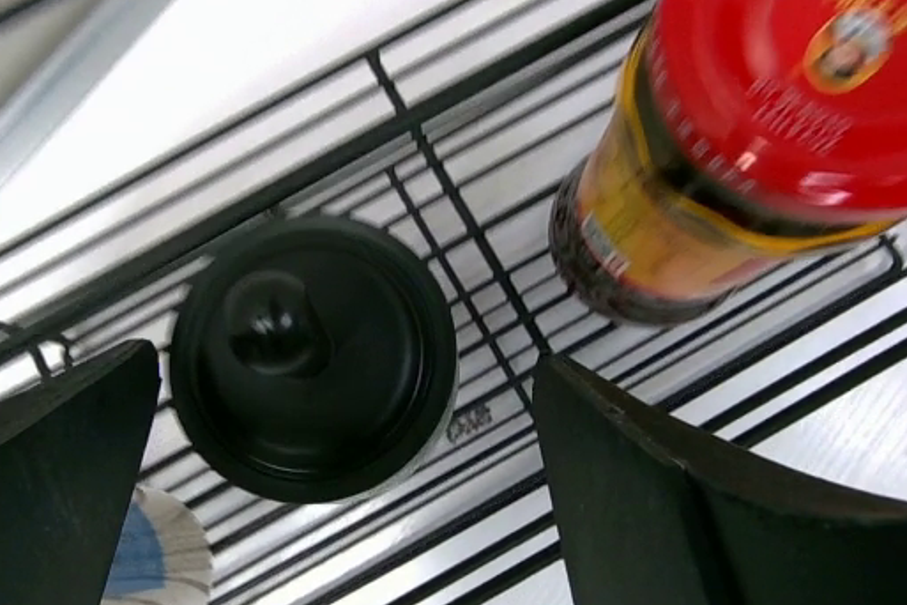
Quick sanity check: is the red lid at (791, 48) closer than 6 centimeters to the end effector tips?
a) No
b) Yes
a
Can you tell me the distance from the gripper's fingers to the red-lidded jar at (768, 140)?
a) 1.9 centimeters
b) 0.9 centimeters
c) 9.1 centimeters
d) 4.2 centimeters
c
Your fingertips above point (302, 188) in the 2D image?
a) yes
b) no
b
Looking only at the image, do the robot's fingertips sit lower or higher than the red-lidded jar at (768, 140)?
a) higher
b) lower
b
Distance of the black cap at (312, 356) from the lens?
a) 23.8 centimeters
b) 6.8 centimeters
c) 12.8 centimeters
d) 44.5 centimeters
c
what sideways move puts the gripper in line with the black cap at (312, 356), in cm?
0.4 centimeters left
